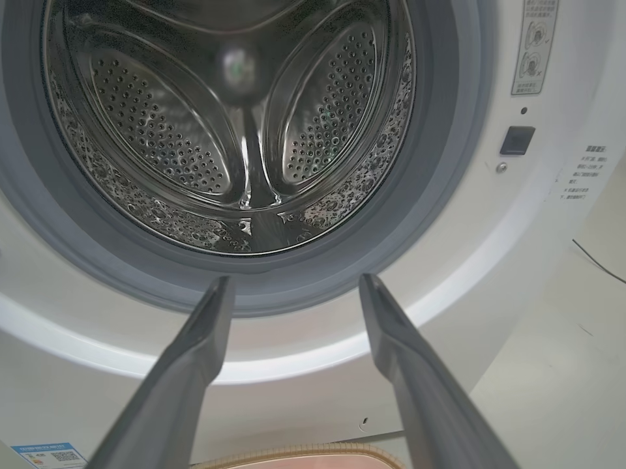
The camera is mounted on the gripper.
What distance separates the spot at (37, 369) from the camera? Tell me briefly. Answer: I'd say 25.8 centimeters.
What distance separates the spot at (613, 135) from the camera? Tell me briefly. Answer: I'd say 23.2 centimeters.
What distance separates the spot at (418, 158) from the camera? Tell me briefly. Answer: I'd say 25.1 centimeters.
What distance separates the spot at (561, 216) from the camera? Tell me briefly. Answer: I'd say 26.9 centimeters.
